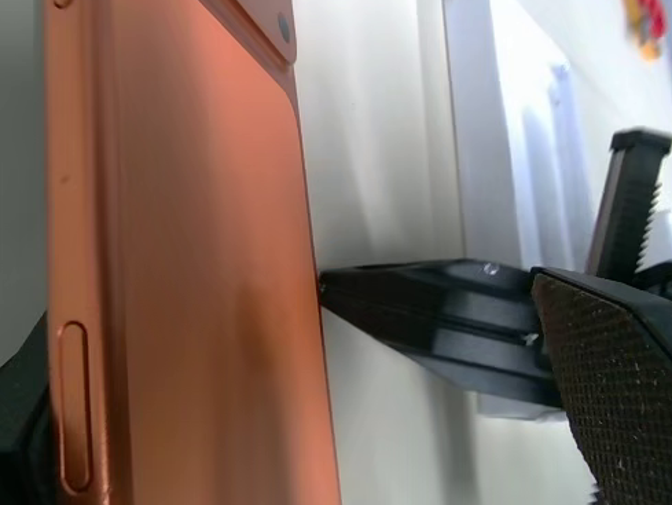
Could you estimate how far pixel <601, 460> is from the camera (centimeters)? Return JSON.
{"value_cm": 8.3}
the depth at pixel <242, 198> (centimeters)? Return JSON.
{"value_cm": 10.2}
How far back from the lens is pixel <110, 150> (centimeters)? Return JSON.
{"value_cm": 5.9}
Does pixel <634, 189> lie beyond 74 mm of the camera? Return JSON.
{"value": true}
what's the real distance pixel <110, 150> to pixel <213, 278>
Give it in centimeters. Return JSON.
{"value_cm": 3.2}
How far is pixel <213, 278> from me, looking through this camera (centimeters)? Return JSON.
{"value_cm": 8.7}
